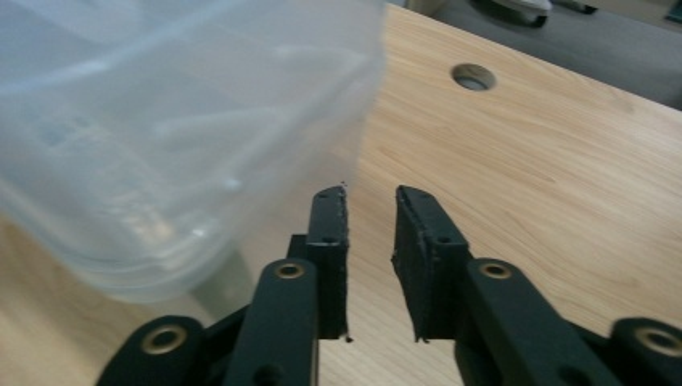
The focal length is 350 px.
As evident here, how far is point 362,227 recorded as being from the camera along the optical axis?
0.859 ft

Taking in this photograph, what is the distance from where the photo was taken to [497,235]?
0.263 metres

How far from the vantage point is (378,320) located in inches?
8.73

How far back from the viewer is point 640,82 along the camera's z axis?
1.414 meters

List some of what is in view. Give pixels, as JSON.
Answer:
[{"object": "toolbox", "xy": [177, 121]}]

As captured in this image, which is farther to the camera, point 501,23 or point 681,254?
point 501,23

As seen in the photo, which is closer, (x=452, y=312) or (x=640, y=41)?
(x=452, y=312)

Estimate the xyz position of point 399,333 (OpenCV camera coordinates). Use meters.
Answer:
(0.037, 0.088, 0.218)

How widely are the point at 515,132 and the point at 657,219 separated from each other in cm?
13.0

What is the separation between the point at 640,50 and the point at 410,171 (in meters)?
1.897

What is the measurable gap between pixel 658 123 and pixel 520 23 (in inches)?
61.87

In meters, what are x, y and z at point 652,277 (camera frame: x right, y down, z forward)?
(0.225, 0.061, 0.250)

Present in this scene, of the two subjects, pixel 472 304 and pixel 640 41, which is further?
pixel 640 41

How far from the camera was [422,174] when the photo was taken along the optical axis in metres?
0.295

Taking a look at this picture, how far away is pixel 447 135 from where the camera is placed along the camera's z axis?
0.325m

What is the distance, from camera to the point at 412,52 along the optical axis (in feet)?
1.329

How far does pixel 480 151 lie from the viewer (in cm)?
31.5

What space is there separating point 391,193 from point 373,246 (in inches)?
2.01
